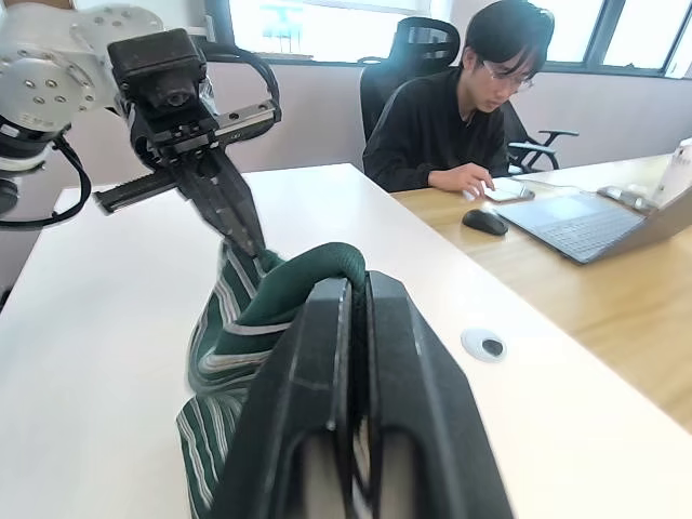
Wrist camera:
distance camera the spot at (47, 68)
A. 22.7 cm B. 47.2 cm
A. 22.7 cm

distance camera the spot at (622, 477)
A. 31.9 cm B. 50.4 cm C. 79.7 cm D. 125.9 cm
A. 31.9 cm

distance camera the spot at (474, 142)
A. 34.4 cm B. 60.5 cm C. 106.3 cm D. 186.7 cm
C. 106.3 cm

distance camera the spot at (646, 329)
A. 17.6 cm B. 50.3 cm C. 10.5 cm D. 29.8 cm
B. 50.3 cm

